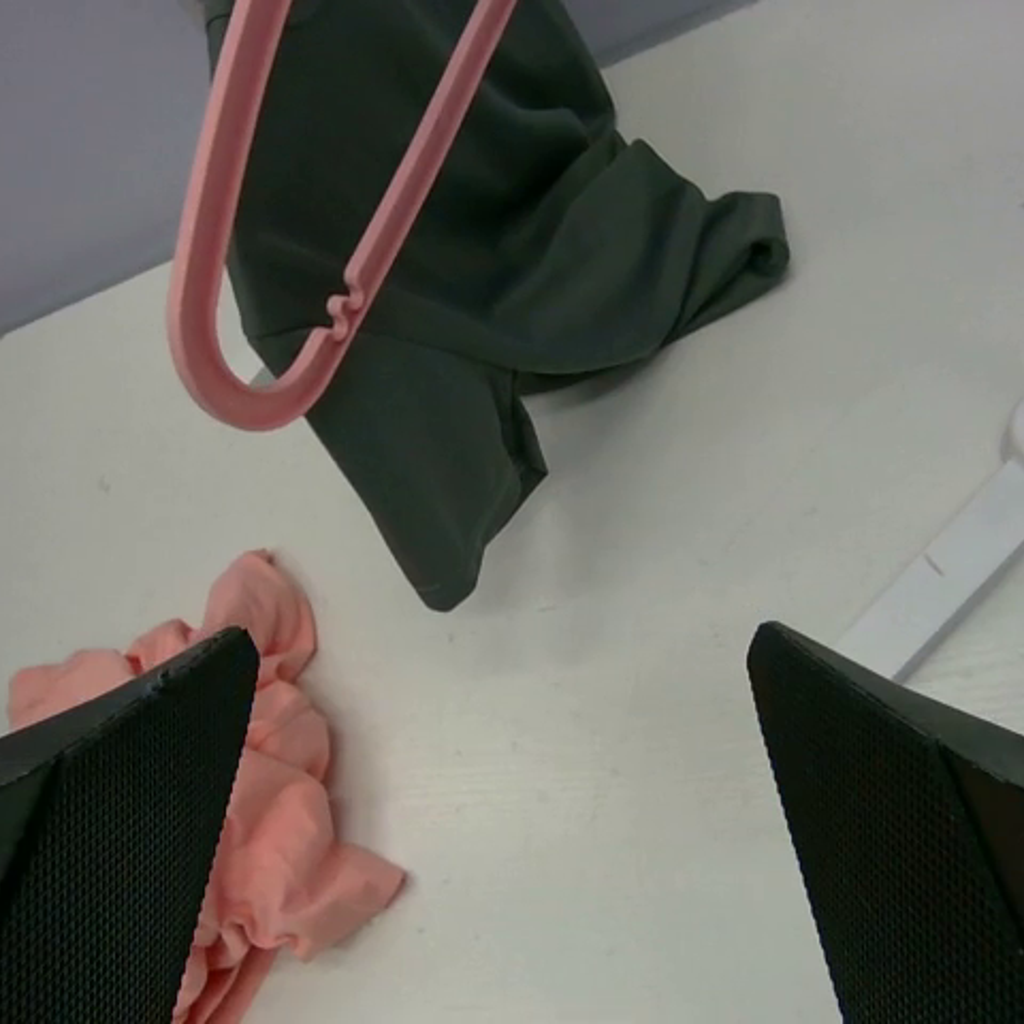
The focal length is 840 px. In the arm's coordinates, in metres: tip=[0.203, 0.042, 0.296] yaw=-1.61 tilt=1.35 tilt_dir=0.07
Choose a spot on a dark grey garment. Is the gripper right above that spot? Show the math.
Dark grey garment: at (564, 254)
Going straight down, the gripper lands at: (792, 812)
Error right in the image: about -0.081 m
Error up in the image: about 0.320 m
Image right, in the arm's axes = (cos(yaw), sin(yaw)) = (cos(-1.61), sin(-1.61)) = (-0.039, -0.999)
Image up, in the arm's axes = (-sin(yaw), cos(yaw)) = (0.999, -0.039)
Move = error right * image right + error up * image up = -0.081 * (-0.039, -0.999) + 0.320 * (0.999, -0.039) = (0.323, 0.068) m
Goal = tip + move = (0.203, 0.042) + (0.323, 0.068) = (0.526, 0.110) m
Distance to move = sqrt(0.323^2 + 0.068^2) = 0.330 m
Lined up (within 0.02 m)? 0.330 >= 0.02, so no
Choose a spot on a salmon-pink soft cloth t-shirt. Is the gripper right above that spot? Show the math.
Salmon-pink soft cloth t-shirt: at (293, 886)
Going straight down, the gripper lands at: (792, 812)
Error right in the image: about -0.244 m
Error up in the image: about -0.031 m
Image right, in the arm's axes = (cos(yaw), sin(yaw)) = (cos(-1.61), sin(-1.61)) = (-0.039, -0.999)
Image up, in the arm's axes = (-sin(yaw), cos(yaw)) = (0.999, -0.039)
Move = error right * image right + error up * image up = -0.244 * (-0.039, -0.999) + (-0.031) * (0.999, -0.039) = (-0.021, 0.245) m
Goal = tip + move = (0.203, 0.042) + (-0.021, 0.245) = (0.182, 0.287) m
Distance to move = sqrt((-0.021)^2 + 0.245^2) = 0.246 m
Lined up (within 0.02 m)? 0.246 >= 0.02, so no
